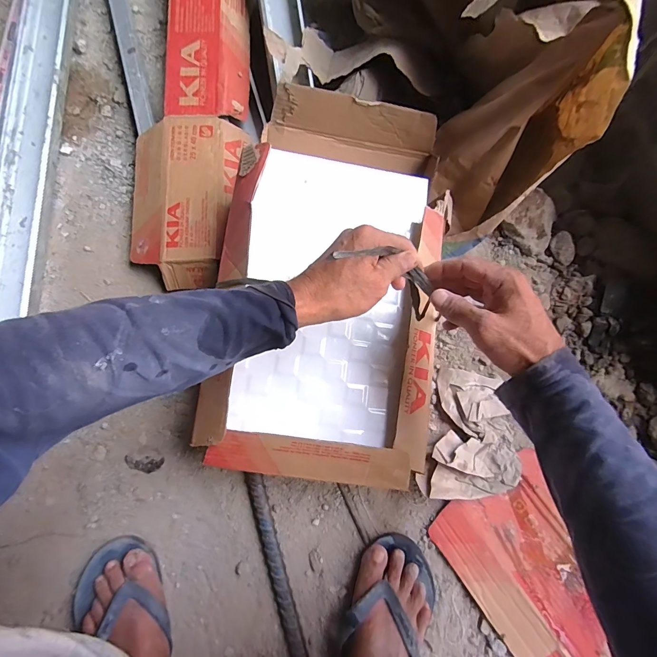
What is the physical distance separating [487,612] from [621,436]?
37.9 cm

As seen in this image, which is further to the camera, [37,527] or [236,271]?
[37,527]

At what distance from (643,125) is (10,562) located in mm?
1146

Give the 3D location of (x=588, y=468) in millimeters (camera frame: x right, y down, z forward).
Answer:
(196, 105, 265)

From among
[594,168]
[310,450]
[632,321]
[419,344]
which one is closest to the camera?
[310,450]

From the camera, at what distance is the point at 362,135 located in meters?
0.54

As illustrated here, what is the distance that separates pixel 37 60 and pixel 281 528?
928 mm

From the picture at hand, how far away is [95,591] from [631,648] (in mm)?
576

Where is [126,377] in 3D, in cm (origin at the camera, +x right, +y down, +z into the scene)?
(-13.7, 3.3, 23.9)

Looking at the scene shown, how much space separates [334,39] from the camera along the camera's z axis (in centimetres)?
71.7

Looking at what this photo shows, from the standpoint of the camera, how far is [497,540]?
50.0 centimetres

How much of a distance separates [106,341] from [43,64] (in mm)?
768

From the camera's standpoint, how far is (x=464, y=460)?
1.593 feet

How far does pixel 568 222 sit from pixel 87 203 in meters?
0.85

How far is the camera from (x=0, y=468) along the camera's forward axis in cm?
20.0

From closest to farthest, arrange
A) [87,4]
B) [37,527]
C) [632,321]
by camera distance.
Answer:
[37,527] → [632,321] → [87,4]

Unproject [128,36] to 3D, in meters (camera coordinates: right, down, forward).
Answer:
(-0.383, -0.558, 0.674)

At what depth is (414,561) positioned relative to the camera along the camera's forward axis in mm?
480

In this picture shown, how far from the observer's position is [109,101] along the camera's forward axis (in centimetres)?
67.6

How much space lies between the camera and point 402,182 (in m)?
0.54

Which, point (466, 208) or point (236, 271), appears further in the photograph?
point (466, 208)

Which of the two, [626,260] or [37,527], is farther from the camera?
[626,260]

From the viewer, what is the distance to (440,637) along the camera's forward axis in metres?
0.48
